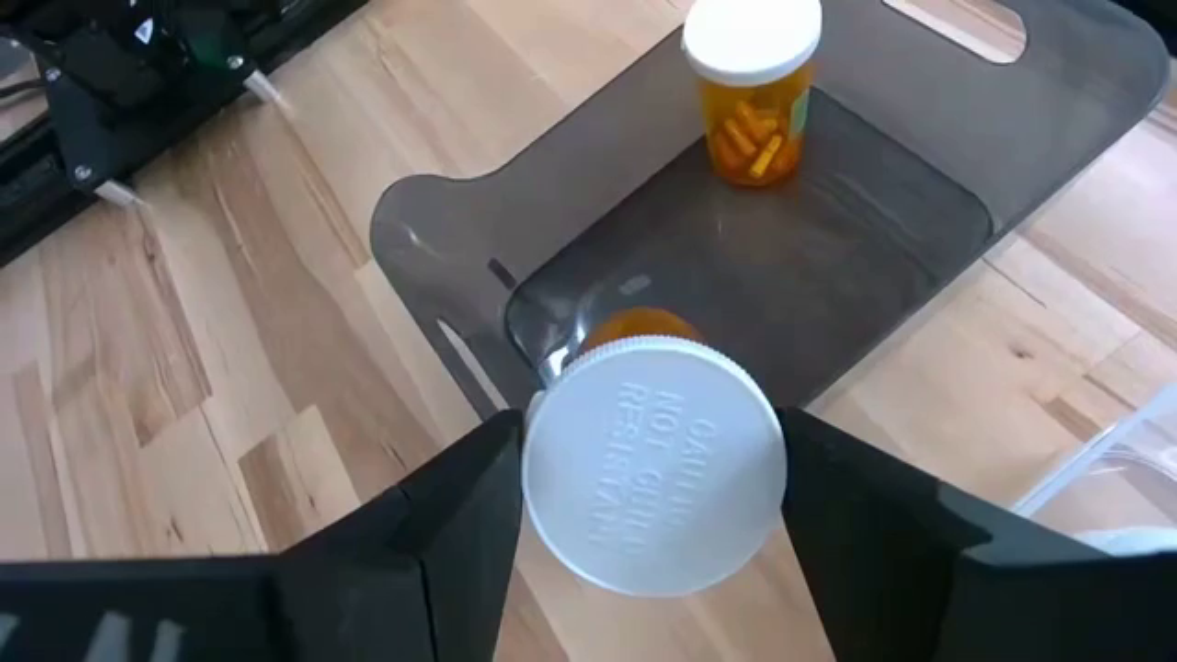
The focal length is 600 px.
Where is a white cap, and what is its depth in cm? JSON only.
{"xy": [655, 440], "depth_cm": 9.6}
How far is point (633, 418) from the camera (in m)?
0.10
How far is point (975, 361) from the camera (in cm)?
20.9
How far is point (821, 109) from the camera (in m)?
0.26
